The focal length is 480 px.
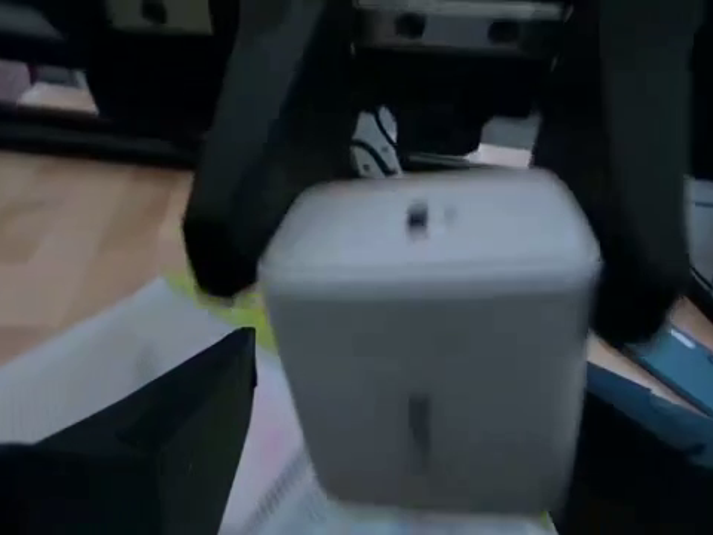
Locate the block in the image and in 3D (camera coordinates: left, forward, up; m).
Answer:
[428,335], at (-0.009, 0.063, -0.009)

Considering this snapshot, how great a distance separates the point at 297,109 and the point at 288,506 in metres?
0.212

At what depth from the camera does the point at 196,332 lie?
12.93 inches

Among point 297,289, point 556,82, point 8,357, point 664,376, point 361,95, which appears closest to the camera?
point 297,289

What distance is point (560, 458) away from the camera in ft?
0.238

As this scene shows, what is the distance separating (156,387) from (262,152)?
42mm

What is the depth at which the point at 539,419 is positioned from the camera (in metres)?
0.069

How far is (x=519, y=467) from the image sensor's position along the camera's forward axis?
7.4 cm

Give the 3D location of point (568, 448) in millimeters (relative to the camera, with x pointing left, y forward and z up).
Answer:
(-31, 72, -26)

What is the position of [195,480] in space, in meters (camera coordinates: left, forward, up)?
(0.025, 0.072, -0.033)

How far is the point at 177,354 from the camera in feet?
1.015

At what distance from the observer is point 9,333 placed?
293mm

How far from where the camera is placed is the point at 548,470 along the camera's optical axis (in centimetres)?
7.4

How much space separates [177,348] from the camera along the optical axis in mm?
313

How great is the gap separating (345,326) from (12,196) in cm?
45.6

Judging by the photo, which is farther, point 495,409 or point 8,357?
point 8,357

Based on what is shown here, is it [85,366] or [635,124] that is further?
[85,366]

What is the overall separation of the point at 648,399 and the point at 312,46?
7.3cm
